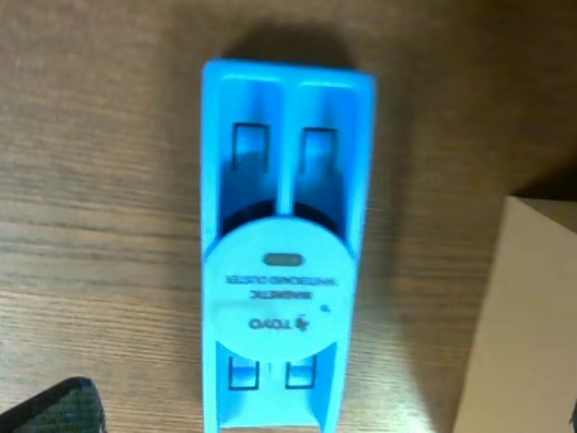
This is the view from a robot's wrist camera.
Quick one: point (56, 393) nearer the lens than point (209, 159)? Answer yes or no.
yes
What's the z-distance of point (48, 140) from the camera? Answer in millimetres. Answer in a sentence.
Point (48, 140) has a depth from the camera of 172 mm.
Give the depth of point (339, 231) relative to the camera. Answer in millimetres. Answer in a sentence.
As far as I can tell, point (339, 231) is 161 mm from the camera.
Give me the depth of point (110, 215). Answer in millimetres. Answer in a sentence.
The picture puts point (110, 215) at a depth of 181 mm.
